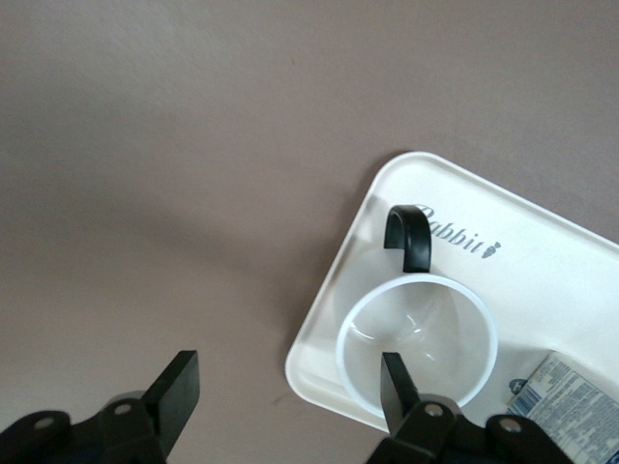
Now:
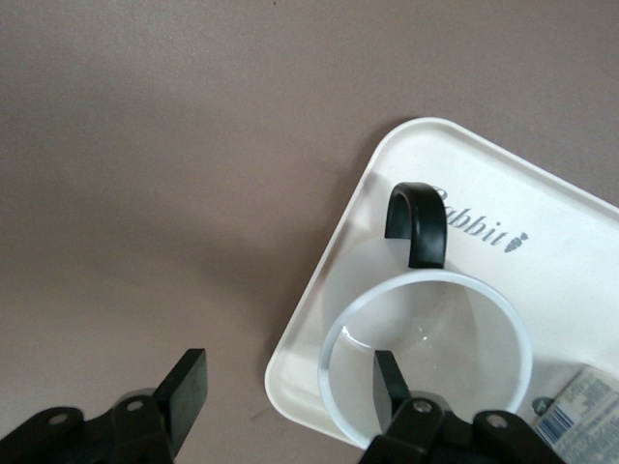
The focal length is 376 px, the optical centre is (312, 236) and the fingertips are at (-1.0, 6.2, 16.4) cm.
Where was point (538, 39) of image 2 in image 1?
[504, 88]
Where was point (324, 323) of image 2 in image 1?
[336, 320]
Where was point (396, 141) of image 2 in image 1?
[391, 170]
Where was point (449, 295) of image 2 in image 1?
[436, 294]
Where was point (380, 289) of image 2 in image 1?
[380, 289]
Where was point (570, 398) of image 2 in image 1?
[539, 378]
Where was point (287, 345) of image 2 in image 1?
[304, 338]
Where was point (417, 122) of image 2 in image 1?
[409, 155]
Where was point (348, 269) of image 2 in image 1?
[355, 274]
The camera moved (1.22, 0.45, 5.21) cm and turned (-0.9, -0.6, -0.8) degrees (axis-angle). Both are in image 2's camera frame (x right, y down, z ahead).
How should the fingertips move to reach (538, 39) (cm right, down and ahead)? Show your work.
Same point in image 1: (504, 88)
Lens distortion: small
Without the rotation = (504, 88) rotated by (0.9, 0.6, 0.8) degrees = (512, 83)
Disparity in y = 83 - 39 = 44 px
Pixels from centre = 83 - 236 = -153 px
Depth = (focal length × move down - pixels from centre × move ahead) / disparity = (376 × 0.45 - (-153) × 5.21) / 44 = (169.2 - (-797.13)) / 44 = 966.33 / 44 = 22.0 cm
Right of the camera ≈ 13.4 cm
Down from the camera ≈ -11.7 cm
Offset = (right, down, depth) - fingertips = (13.4, -11.7, 22.0) - (-1.0, 6.2, 16.4) = (14.4, -17.9, 5.6) cm
Between the fingers? no
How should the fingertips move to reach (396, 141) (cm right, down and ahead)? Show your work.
Same point in image 1: (391, 170)
Lens distortion: small
Without the rotation = (391, 170) rotated by (0.9, 0.6, 0.8) degrees = (396, 165)
Disparity in y = 165 - 141 = 24 px
Pixels from centre = 165 - 236 = -71 px
Depth = (focal length × move down - pixels from centre × move ahead) / disparity = (376 × 0.45 - (-71) × 5.21) / 24 = (169.2 - (-369.91)) / 24 = 539.11 / 24 = 22.5 cm
Right of the camera = (x - centre x) × depth / focal length = (396 - 312) × 22.5 / 376 = 5.0 cm
Down from the camera = (y - centre y) × depth / focal length = (141 - 236) × 22.5 / 376 = -5.7 cm
Offset = (right, down, depth) - fingertips = (5.0, -5.7, 22.5) - (-1.0, 6.2, 16.4) = (6.0, -11.9, 6.1) cm
Between the fingers? no
